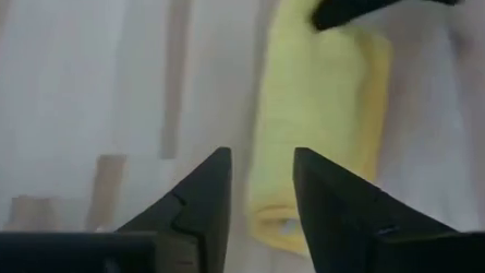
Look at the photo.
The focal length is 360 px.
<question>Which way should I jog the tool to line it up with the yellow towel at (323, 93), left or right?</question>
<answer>Right.</answer>
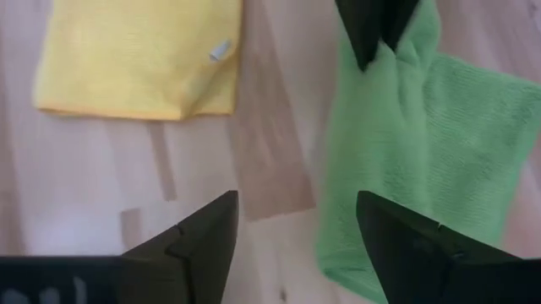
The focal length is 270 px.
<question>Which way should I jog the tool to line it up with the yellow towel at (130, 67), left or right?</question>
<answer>Left.</answer>
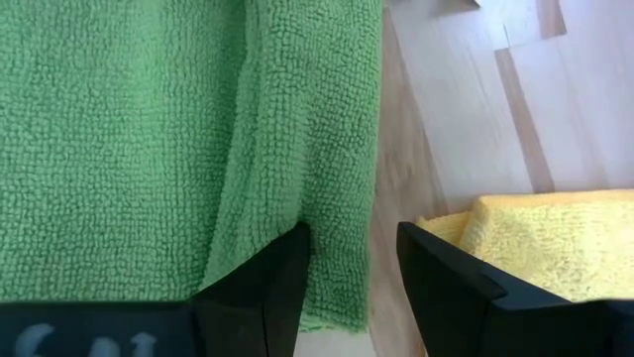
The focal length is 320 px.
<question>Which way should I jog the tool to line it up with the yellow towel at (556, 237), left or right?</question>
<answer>Right.</answer>
